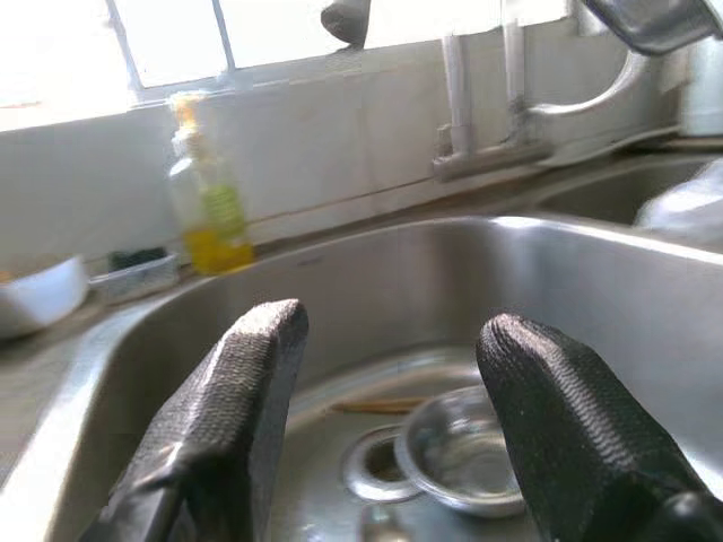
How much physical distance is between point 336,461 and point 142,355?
0.733 feet

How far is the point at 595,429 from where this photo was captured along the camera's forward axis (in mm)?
62

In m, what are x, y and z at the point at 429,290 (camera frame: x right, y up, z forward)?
(0.083, -0.025, 0.576)

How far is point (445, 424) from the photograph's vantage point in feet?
1.57

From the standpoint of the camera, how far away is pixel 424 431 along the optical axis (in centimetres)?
46.3

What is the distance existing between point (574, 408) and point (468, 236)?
1.603 ft

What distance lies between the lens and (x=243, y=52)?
58.3cm

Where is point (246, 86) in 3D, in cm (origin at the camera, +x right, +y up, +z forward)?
(-13.6, 21.7, 53.6)

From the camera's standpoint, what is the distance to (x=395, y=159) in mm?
614

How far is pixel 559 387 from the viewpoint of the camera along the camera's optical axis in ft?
0.23

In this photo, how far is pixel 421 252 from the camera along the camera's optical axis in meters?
0.56

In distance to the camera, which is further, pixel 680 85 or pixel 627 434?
pixel 680 85

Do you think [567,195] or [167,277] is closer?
[167,277]

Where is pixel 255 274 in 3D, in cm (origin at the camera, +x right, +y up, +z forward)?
(-12.1, -0.4, 51.8)

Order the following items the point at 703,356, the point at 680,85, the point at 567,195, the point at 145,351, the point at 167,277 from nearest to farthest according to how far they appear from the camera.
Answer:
the point at 703,356
the point at 145,351
the point at 167,277
the point at 567,195
the point at 680,85

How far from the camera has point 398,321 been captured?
1.939ft

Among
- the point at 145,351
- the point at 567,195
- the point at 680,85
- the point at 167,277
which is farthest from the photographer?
the point at 680,85

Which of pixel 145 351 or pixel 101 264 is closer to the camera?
pixel 145 351

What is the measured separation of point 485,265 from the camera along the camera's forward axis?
53.8 centimetres

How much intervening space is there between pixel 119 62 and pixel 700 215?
2.048 ft

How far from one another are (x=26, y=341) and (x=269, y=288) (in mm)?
231

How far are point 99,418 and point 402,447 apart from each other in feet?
0.83

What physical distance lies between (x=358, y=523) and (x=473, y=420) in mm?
161
